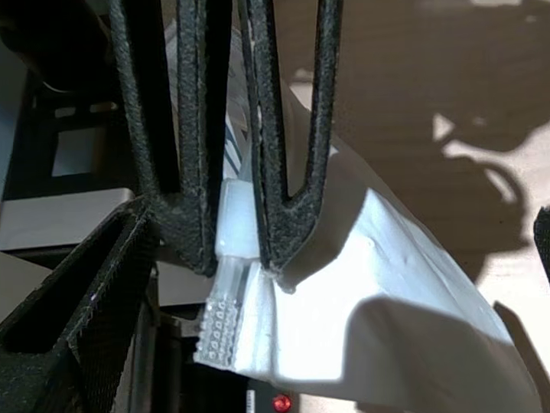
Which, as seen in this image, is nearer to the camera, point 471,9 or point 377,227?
point 377,227

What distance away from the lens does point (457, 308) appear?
0.105 metres

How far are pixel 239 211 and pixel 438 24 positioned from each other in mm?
251

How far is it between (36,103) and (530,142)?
503 mm

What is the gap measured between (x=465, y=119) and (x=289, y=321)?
211 mm

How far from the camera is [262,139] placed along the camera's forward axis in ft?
0.239

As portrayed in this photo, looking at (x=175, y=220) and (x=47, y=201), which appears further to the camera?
(x=47, y=201)

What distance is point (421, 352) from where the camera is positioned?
90 mm

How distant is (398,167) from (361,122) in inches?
1.40

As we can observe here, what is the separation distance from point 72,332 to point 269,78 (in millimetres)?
49

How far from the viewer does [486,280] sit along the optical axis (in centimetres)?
22.1

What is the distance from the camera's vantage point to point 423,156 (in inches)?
10.03

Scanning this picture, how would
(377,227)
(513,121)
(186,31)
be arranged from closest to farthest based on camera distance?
1. (186,31)
2. (377,227)
3. (513,121)

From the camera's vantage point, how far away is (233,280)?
7.6 cm

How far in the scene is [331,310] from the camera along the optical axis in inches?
3.25

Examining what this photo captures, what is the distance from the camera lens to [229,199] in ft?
0.260

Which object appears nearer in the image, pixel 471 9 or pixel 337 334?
pixel 337 334

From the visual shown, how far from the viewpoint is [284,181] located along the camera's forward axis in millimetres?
75

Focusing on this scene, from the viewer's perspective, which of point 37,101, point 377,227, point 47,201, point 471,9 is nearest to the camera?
point 377,227

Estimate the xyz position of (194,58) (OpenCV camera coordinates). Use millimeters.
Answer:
(-11, -21, 72)

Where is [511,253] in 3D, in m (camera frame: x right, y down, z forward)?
(0.110, 0.021, 0.222)

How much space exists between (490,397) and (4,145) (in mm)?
1230

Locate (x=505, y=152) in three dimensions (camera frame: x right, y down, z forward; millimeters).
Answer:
(116, -28, 242)
